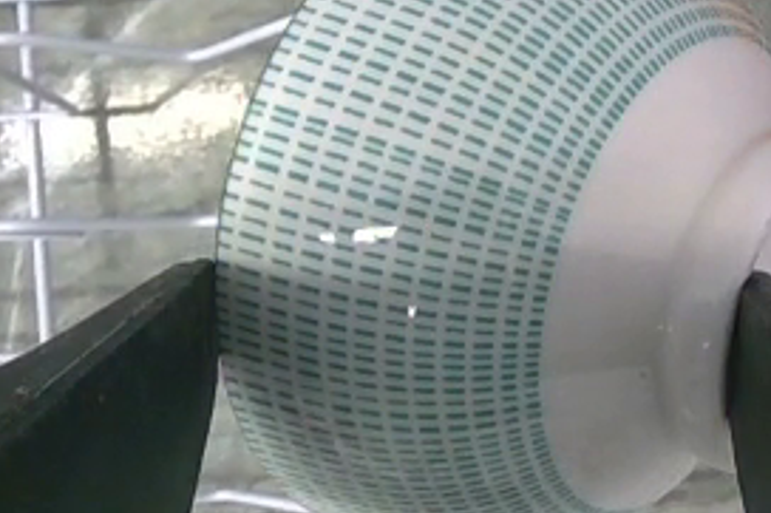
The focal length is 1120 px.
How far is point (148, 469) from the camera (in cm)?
12.0
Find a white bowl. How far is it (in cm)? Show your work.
Pixel: (522, 162)
Edge pixels: (285, 40), (725, 420)
Span in the image = √((725 - 285)² + (420 - 40)²) = 581 px
True span ≈ 7.4 cm
Depth = focal length · true span / span in the image = 1120 · 7.4 / 581 = 14.3 cm
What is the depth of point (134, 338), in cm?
11.7
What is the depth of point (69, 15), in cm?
29.8
